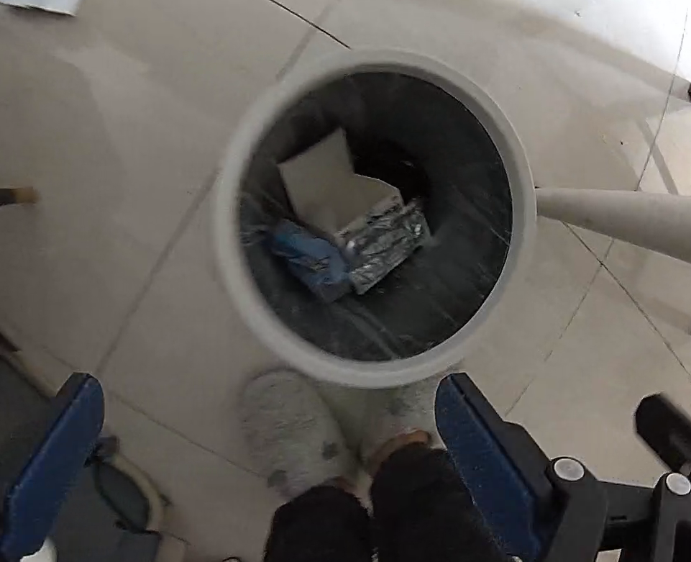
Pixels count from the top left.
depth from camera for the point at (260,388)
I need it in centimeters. ~58.2 cm.
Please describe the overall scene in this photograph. A round bin with a pale rim and a dark interior stands on a light tiled floor, holding a few pieces of discarded packaging. A person in dark trousers and light grey fuzzy slippers is standing beside it. Two blue gripper fingers extend into view from the lower part of the picture.
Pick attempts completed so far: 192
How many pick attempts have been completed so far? A total of 192 pick attempts have been completed so far.
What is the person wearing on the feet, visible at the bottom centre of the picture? Light grey fuzzy slippers
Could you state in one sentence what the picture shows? The picture shows a top-down view of a bin containing a little rubbish, with a person's slippered feet and the blue fingers of a gripper nearby.
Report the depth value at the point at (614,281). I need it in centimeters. ~68.2 cm.
